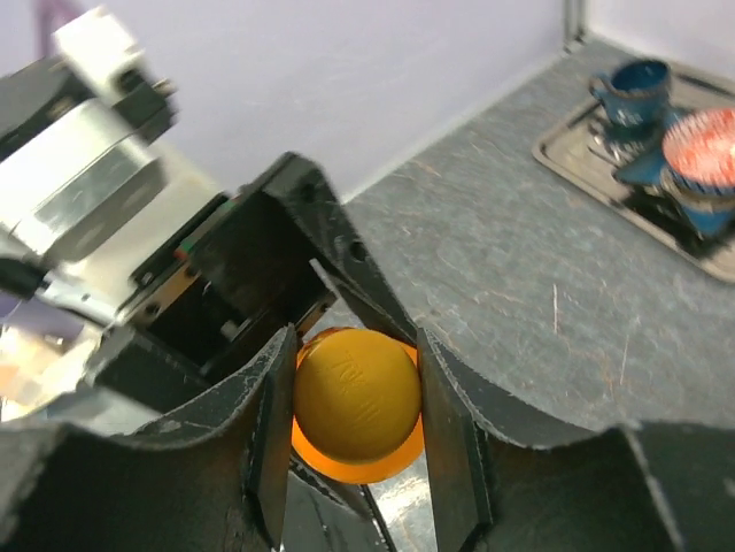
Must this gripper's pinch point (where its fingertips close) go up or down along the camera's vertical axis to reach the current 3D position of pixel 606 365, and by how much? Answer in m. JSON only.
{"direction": "down", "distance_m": 0.079}

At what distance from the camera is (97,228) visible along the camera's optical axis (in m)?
0.134

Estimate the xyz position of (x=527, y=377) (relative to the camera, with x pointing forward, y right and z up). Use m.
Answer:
(0.529, 0.192, -0.119)

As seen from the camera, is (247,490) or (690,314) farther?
(690,314)

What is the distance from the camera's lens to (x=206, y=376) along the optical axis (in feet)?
0.599

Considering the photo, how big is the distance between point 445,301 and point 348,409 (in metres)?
0.506

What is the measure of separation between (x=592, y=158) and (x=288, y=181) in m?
0.618

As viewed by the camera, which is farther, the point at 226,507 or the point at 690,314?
the point at 690,314

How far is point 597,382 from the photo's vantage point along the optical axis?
1.636 ft

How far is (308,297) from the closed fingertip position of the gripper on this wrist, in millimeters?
70

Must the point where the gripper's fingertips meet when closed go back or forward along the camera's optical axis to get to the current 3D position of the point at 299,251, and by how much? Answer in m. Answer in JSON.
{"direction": "forward", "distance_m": 0.049}

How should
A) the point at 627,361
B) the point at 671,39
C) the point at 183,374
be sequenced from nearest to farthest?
the point at 183,374, the point at 627,361, the point at 671,39

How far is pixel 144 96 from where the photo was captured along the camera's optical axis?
0.431ft

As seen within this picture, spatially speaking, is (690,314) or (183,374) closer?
(183,374)

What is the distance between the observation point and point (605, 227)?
59.2 centimetres

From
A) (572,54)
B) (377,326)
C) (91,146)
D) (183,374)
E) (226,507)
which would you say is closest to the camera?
(226,507)

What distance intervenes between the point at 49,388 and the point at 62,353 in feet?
0.215

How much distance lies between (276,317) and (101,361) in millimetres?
74

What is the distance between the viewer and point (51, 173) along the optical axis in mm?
116

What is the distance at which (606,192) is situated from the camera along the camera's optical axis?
614 mm

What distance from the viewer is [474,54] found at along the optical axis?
793 millimetres

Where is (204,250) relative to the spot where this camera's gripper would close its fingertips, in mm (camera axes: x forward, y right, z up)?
(18, -58, 31)

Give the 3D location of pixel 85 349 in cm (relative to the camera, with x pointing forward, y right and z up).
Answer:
(80.1, -50.4, -13.0)

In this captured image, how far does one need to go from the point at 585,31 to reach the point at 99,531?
1.013 metres

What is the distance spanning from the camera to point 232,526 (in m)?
0.072

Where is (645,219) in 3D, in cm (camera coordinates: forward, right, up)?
(57.1, 36.0, 7.4)
